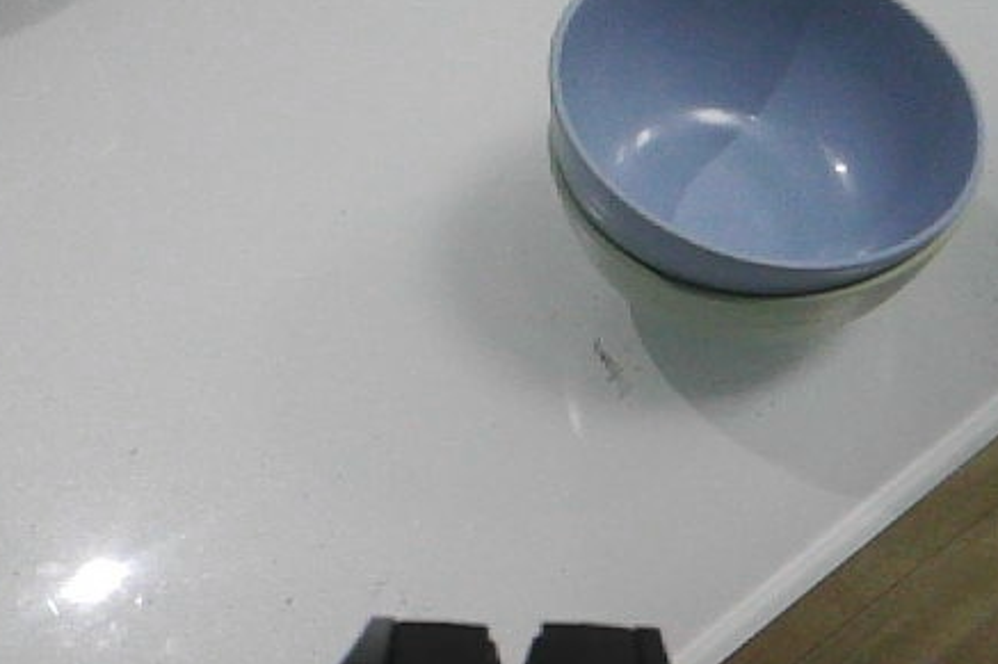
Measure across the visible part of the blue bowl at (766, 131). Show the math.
True size ≈ 12.8 cm
Opposite edges: (553, 124), (980, 124)
Apparent size = 980 − 553 = 427 px
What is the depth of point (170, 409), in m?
0.381
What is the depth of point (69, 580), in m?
0.353
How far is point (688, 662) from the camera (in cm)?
33.0
